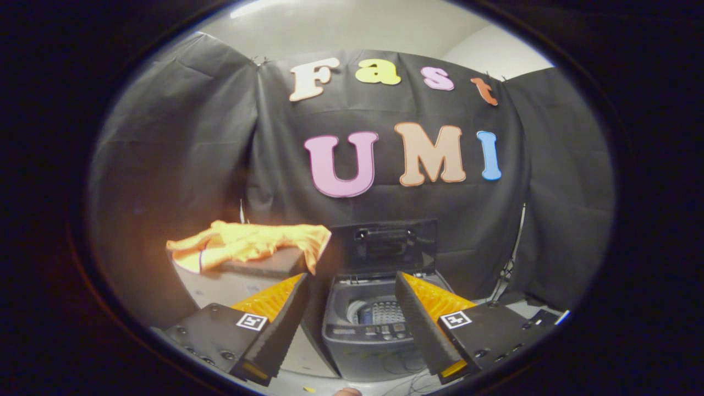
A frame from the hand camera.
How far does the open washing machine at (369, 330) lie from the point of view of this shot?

about 32.5 centimeters

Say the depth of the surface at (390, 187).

about 74.3 centimeters

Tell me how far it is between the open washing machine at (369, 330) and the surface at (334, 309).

about 12.0 centimeters

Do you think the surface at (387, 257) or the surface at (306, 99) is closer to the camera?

the surface at (387, 257)

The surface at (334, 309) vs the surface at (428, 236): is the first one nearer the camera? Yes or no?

yes

